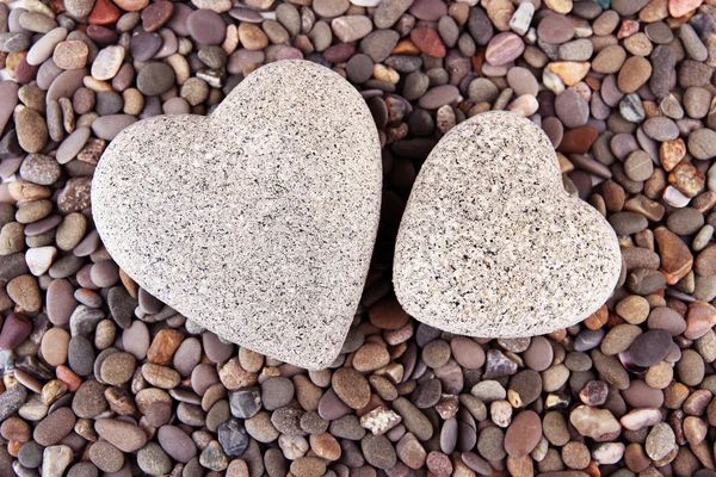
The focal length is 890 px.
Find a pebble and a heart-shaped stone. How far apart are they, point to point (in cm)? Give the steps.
Pebble: at (121, 434), depth ≈ 30.3 cm
Heart-shaped stone: at (252, 211), depth ≈ 28.3 cm
Gap across the image ≈ 8.9 cm
Depth gap = 30.3 - 28.3 = 2.0 cm
Straight-line distance = sqrt(gap across the image^2 + depth gap^2) = sqrt(8.9^2 + 2.0^2) = 9.1 cm
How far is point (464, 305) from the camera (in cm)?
28.1
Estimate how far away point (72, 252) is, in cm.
31.5
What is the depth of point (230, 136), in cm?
28.7
